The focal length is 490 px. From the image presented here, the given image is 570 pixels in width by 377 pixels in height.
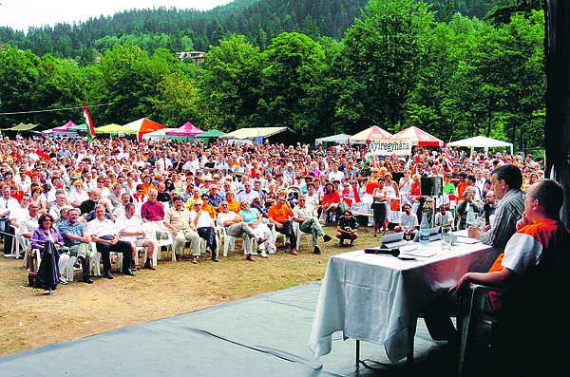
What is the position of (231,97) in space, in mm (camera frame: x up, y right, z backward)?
(8090, -4761, -43656)

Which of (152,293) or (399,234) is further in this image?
(152,293)

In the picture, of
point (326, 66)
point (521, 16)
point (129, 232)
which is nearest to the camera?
point (129, 232)

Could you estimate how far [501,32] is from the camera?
1174 inches

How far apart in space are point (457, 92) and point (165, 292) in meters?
30.2

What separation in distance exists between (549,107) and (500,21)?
907 inches

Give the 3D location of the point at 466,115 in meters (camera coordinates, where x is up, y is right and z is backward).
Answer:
(4.88, 12.14, -32.84)

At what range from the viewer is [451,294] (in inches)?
134

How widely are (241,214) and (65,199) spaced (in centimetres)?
311

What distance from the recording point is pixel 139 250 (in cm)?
812

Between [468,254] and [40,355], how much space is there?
3372mm

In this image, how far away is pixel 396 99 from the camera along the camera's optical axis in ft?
119

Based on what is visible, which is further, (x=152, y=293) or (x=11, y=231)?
(x=11, y=231)

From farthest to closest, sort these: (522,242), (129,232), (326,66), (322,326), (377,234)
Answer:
1. (326,66)
2. (377,234)
3. (129,232)
4. (322,326)
5. (522,242)

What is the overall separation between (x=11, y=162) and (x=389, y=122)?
92.3 ft

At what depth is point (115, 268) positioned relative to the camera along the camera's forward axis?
25.7 ft

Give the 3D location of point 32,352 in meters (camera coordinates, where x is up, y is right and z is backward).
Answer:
(-1.31, -2.00, -3.91)

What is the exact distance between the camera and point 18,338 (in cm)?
474

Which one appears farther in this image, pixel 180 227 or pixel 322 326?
pixel 180 227

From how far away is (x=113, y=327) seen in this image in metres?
5.07

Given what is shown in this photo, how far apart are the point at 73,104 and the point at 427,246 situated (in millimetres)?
64801

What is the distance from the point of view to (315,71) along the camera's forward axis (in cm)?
3919

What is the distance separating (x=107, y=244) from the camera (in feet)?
23.6
